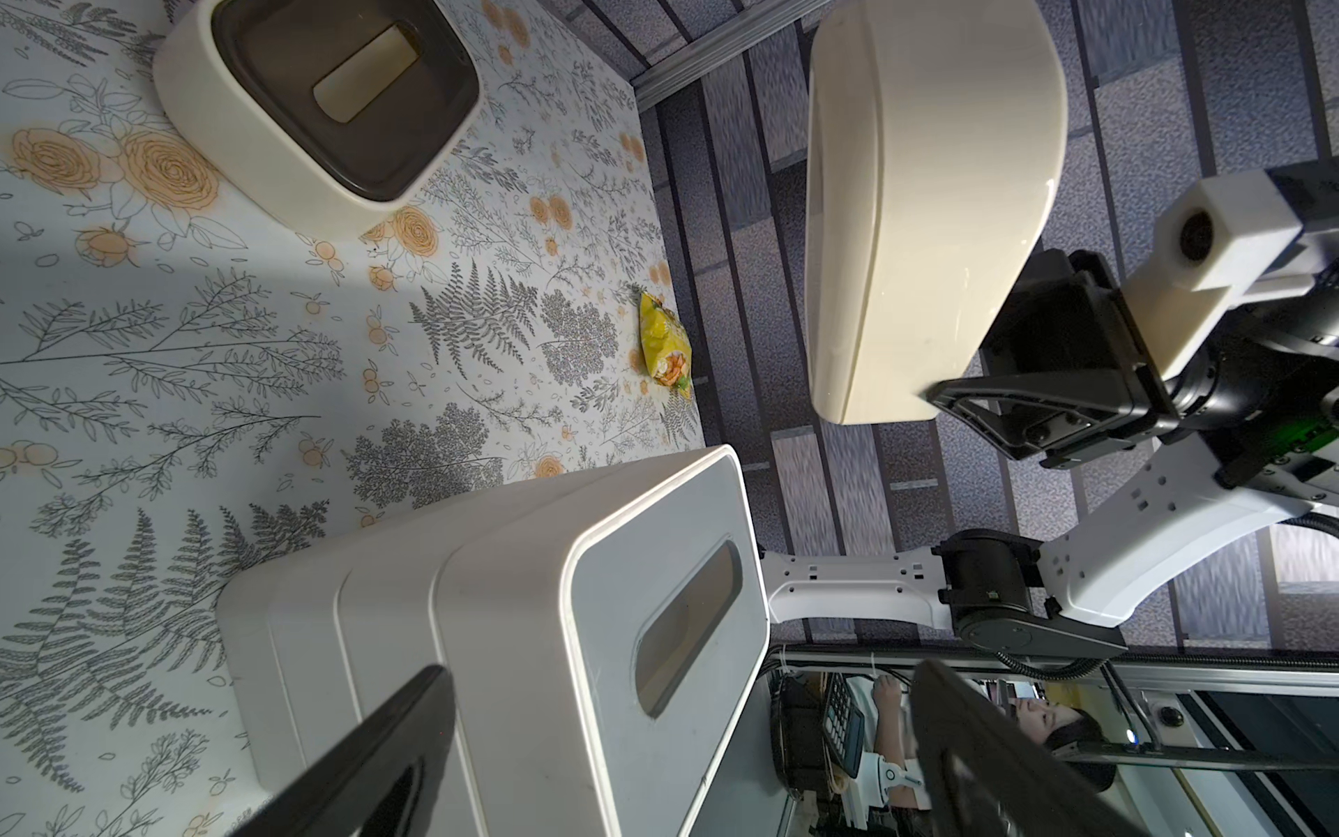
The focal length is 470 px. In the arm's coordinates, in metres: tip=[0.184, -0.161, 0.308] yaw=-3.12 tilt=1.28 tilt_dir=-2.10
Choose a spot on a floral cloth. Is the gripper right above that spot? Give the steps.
Floral cloth: pixel (258, 388)
Where the gripper would land: (147, 682)
Gap right in the picture ≈ -0.010 m (measured parallel to the ground, though from here the point appears right of the landing spot)
Gap up in the picture ≈ 0.144 m
Picture right, in the arm's axes = (cos(yaw), sin(yaw)) = (cos(-3.12), sin(-3.12)) = (-1.000, -0.022)
Picture up, in the arm's axes = (-sin(yaw), cos(yaw)) = (0.022, -1.000)
Move = gap right × picture right + gap up × picture up = -0.010 × (-1.000, -0.022) + 0.144 × (0.022, -1.000) = (0.013, -0.144) m
New position = tip + move = (0.184, -0.161) + (0.013, -0.144) = (0.197, -0.305) m
Distance to move = √(0.013² + (-0.144)²) = 0.145 m
Lined up (within 0.02 m)? 0.145 ≥ 0.02, so no
